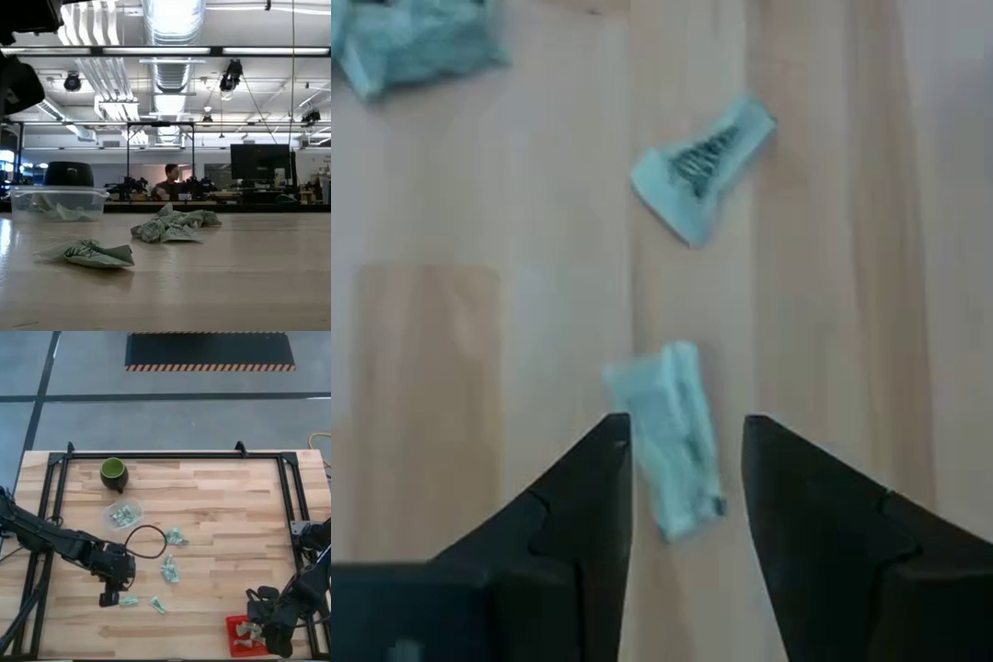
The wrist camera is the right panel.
the packet at pixel [668, 449] forward offset from the gripper tips along the gripper's axis = 7.7 centimeters
